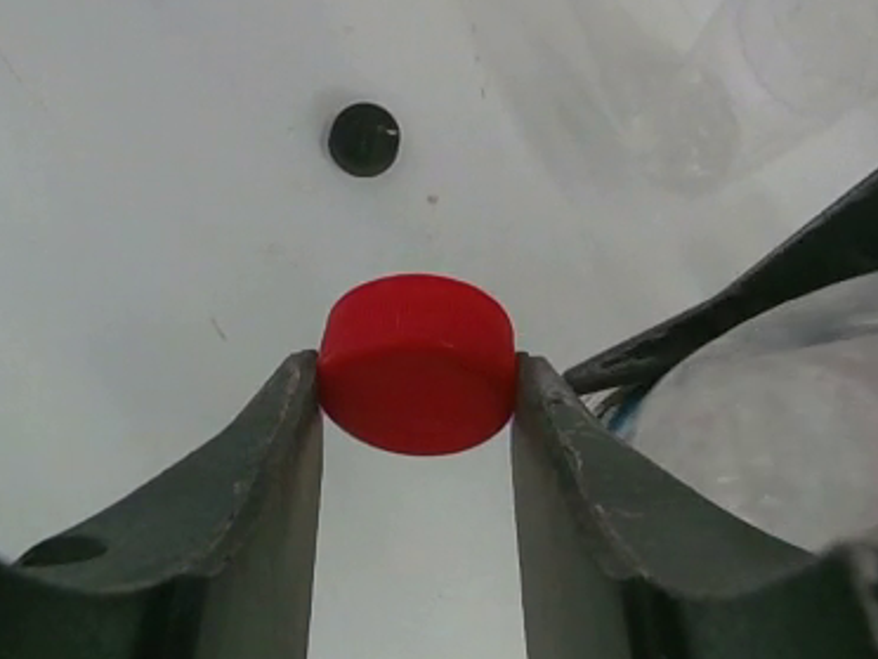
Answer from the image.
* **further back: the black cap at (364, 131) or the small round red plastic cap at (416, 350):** The black cap
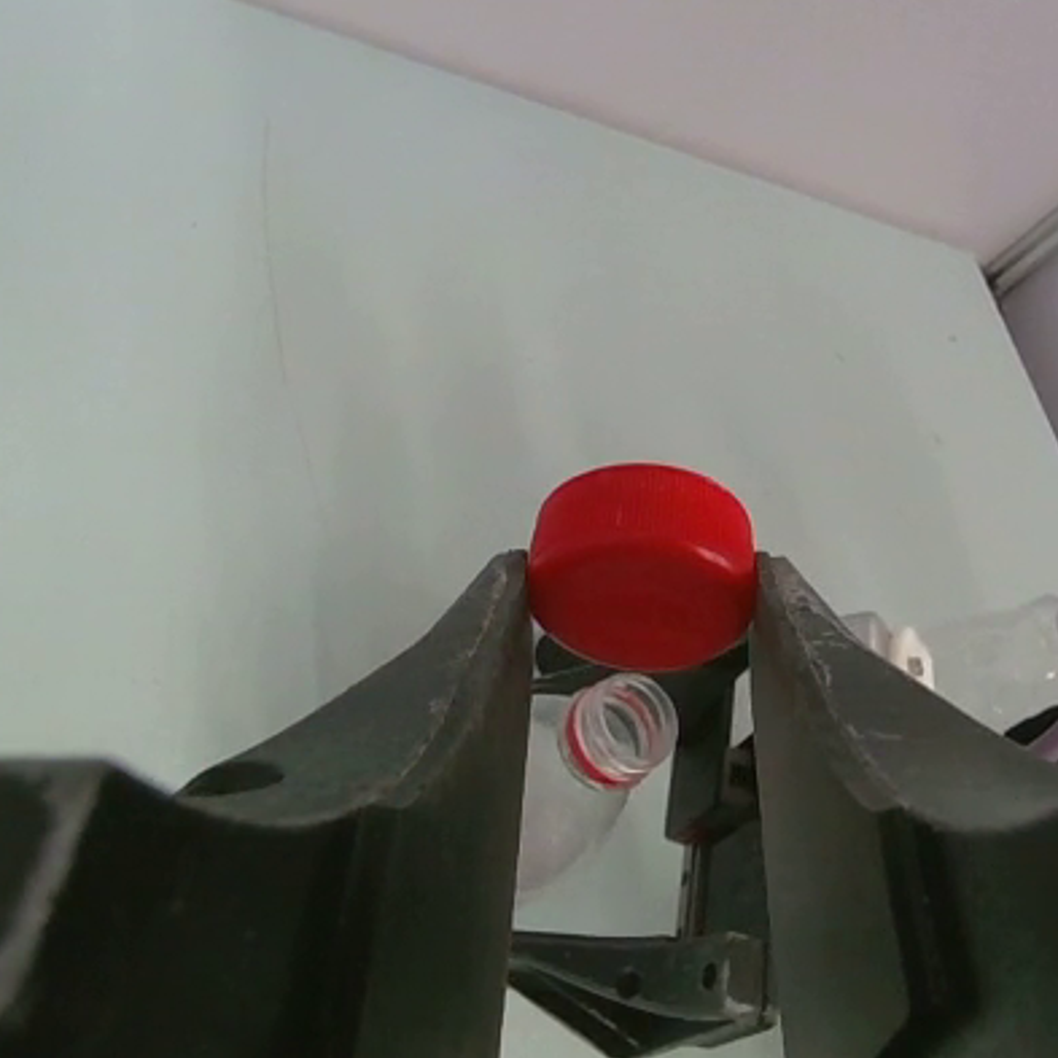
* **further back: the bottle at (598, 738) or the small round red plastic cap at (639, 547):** The bottle
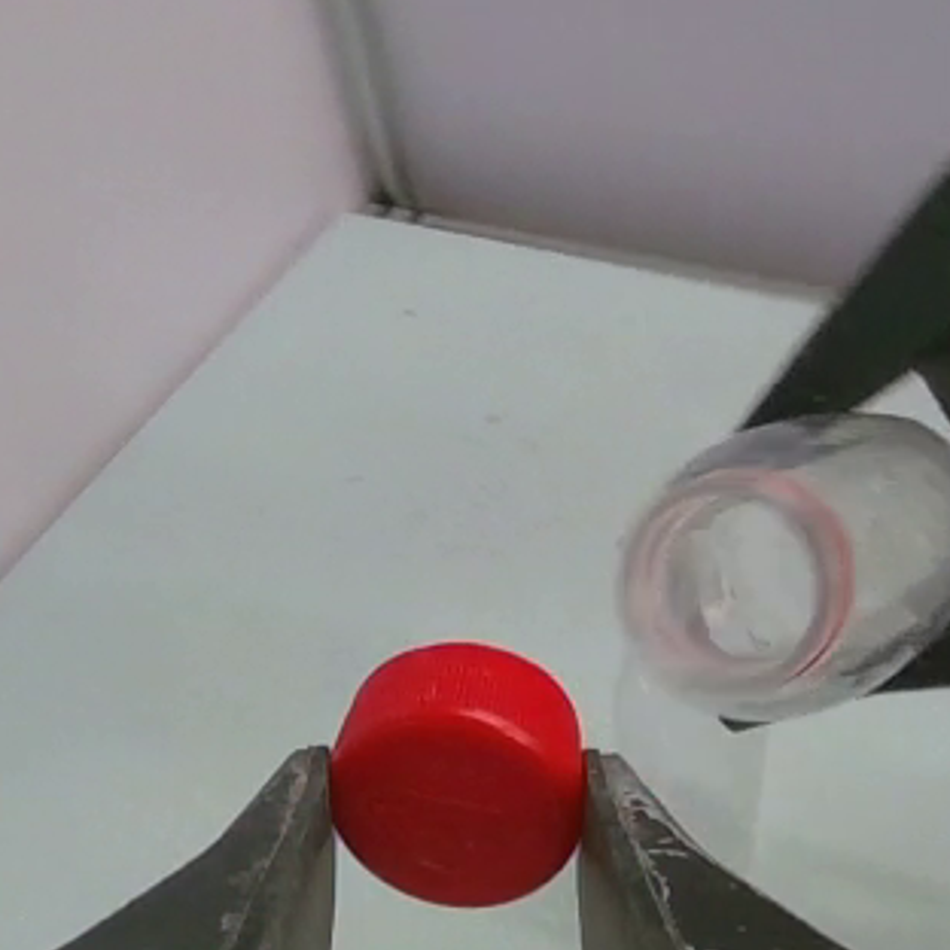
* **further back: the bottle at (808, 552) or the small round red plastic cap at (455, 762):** The bottle
